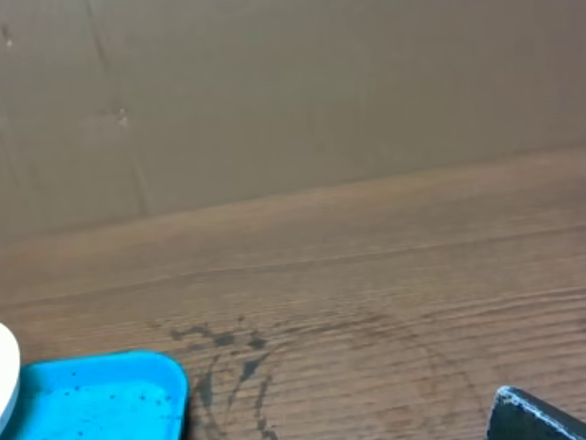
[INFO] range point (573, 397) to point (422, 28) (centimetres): 37.2
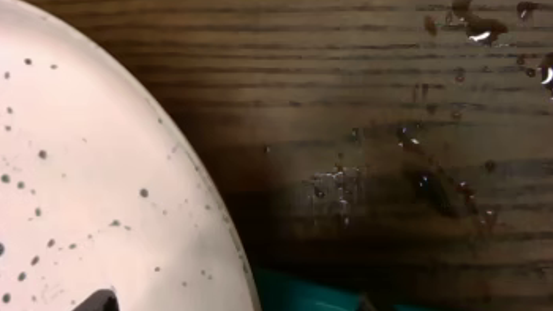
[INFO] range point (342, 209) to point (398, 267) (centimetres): 2.1
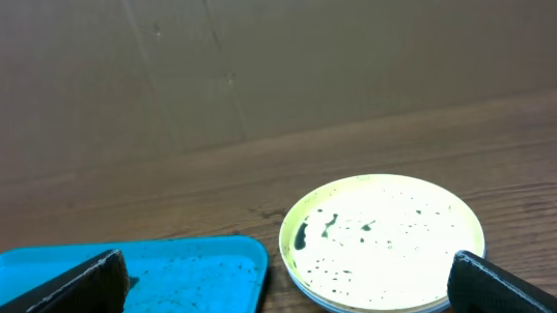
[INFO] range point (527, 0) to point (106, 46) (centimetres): 69.7
